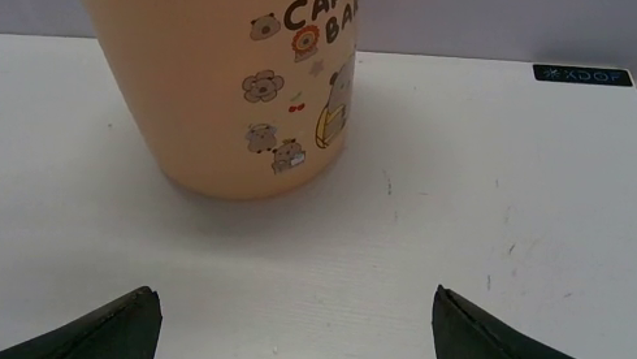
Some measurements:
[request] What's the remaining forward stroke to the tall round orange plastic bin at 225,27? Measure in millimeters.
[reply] About 238 mm.
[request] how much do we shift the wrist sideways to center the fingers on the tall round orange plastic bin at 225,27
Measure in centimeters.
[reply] Left 5.5 cm.
